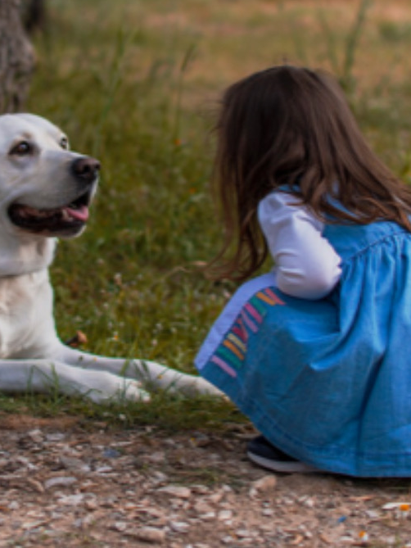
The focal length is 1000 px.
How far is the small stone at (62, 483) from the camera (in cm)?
273.8
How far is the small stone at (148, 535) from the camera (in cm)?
240.8
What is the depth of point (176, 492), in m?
2.660
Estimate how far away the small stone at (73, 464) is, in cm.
283.6
